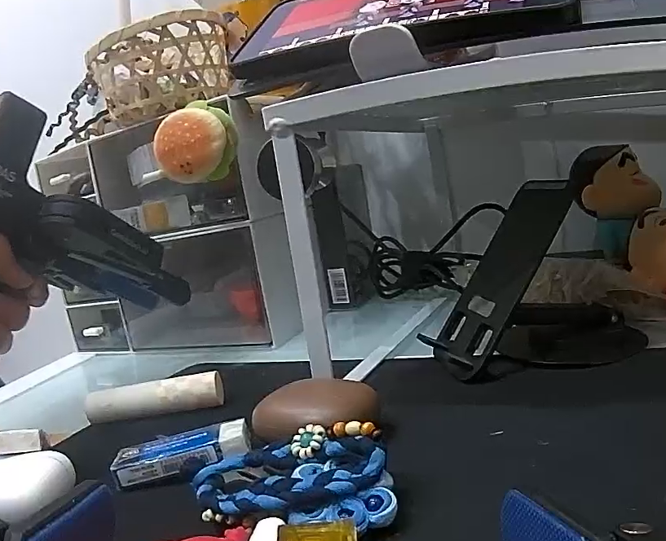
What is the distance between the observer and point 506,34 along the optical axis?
0.226m

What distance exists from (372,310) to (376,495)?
309 mm

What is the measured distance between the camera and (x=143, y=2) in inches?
24.03

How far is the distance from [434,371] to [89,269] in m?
0.212

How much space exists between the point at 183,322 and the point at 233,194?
0.113 m

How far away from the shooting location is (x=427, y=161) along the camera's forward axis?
520mm

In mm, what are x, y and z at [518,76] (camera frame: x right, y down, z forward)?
(73, -78, 226)

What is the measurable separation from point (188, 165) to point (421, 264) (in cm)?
19.5

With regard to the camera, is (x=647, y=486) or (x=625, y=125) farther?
(x=625, y=125)

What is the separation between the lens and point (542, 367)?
0.964 ft

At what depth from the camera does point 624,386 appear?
9.96 inches

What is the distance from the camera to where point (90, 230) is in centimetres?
32.4

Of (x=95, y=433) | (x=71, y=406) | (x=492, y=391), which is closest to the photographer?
(x=492, y=391)

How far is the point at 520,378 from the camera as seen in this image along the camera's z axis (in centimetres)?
28.7

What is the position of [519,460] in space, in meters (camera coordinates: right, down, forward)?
(0.070, 0.069, 0.210)

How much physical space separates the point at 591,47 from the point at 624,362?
0.157 meters

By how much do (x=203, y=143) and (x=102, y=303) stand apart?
196 millimetres

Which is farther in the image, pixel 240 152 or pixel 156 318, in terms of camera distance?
pixel 156 318

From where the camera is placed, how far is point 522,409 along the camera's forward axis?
0.252m

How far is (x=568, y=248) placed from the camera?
0.473 metres

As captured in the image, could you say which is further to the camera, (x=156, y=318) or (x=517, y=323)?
(x=156, y=318)

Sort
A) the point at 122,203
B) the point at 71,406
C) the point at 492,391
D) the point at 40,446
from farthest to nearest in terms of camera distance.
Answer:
the point at 122,203, the point at 71,406, the point at 492,391, the point at 40,446

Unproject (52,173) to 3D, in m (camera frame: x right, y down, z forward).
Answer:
(-0.247, -0.092, 0.495)
